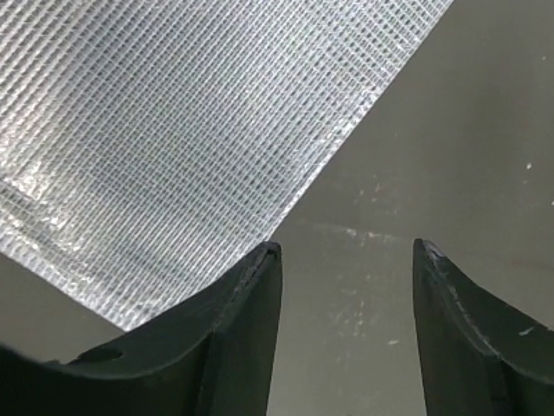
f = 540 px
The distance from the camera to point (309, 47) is 192 mm.
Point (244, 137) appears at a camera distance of 193 mm.
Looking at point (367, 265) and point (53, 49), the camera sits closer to point (53, 49).
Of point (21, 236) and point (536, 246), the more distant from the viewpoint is point (536, 246).
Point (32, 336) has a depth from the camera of 191 mm.
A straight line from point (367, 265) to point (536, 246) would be 79 mm long.
